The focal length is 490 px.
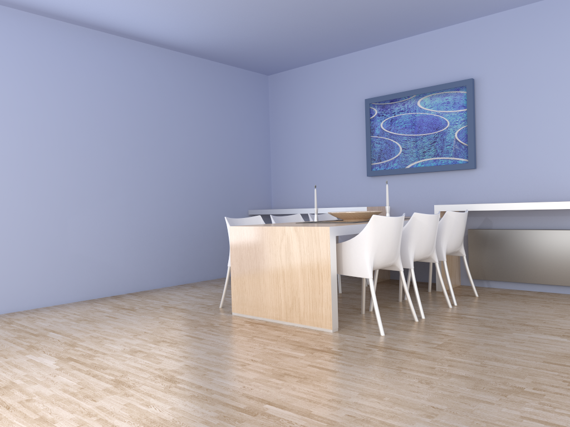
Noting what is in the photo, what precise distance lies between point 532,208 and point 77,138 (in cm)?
424

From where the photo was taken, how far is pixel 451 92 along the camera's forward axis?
5.07 meters

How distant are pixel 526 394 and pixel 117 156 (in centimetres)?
430

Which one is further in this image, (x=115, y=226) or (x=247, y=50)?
(x=247, y=50)

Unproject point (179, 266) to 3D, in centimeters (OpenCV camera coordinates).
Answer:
(-122, 61, 569)

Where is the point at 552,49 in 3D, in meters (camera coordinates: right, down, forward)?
(2.44, -1.49, 4.50)

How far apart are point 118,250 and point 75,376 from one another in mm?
2644

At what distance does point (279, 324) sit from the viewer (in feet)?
11.9

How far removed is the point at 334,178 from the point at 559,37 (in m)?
2.78

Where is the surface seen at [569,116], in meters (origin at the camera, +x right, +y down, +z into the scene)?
(2.55, -0.87, 4.42)

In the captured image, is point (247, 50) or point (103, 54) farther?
point (247, 50)

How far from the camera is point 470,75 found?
5.00m

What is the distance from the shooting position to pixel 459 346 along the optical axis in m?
2.93

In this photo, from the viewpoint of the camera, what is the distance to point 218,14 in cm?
465

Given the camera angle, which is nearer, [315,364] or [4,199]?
[315,364]

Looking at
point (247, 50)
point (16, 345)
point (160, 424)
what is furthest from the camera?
point (247, 50)

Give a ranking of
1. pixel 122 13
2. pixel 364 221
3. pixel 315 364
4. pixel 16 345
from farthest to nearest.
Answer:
pixel 122 13 > pixel 364 221 > pixel 16 345 > pixel 315 364

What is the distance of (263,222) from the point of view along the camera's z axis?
15.0 feet

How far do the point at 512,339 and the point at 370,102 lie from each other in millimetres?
3392

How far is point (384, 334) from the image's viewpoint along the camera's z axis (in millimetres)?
3235

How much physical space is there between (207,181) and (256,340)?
3.17 m

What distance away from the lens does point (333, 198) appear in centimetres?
617

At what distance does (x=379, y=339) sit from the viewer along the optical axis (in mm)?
3124
